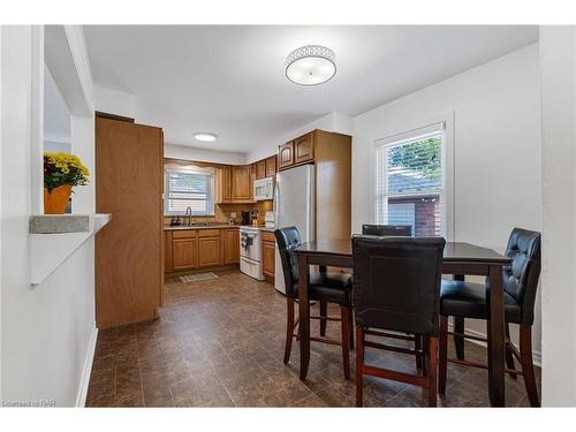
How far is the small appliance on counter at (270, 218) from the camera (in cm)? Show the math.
Endpoints: (269, 210), (269, 228)
Actual size ≈ 31.4 cm
Size in pixels = 228 - 210 = 18 px
Focal length ≈ 250 px
Distance = focal length · actual size / size in pixels = 250 · 31.4 / 18 = 436.1 cm
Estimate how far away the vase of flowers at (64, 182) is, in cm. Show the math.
Endpoints: (62, 152), (62, 214)
Actual size ≈ 23.7 cm
Size in pixels = 214 - 152 = 62 px
Distance = focal length · actual size / size in pixels = 250 · 23.7 / 62 = 95.6 cm
